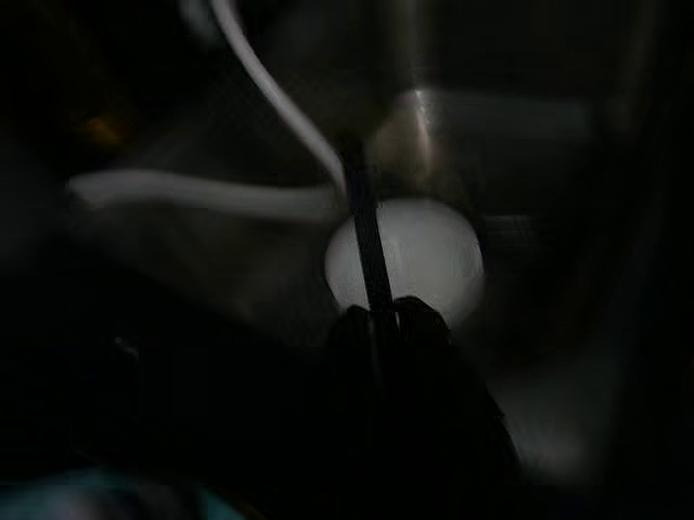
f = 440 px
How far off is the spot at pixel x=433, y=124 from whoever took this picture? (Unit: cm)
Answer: 50 cm
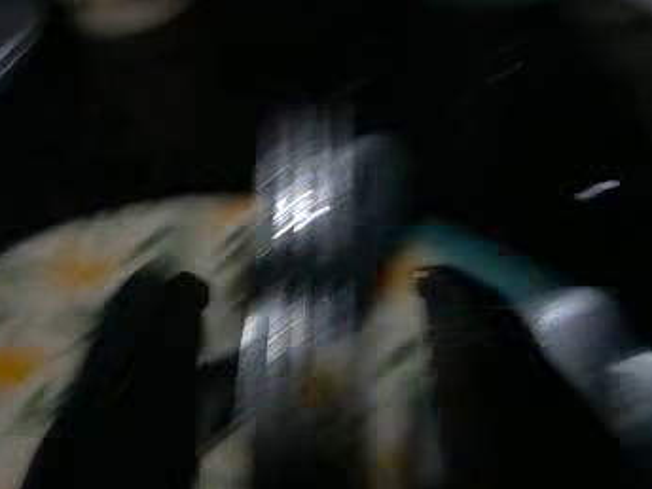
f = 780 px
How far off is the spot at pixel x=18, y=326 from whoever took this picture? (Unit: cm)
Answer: 21 cm
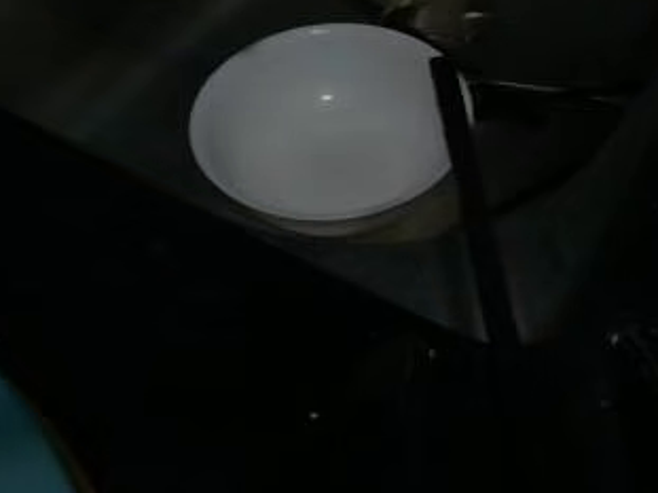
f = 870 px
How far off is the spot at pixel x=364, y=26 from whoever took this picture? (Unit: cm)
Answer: 45 cm
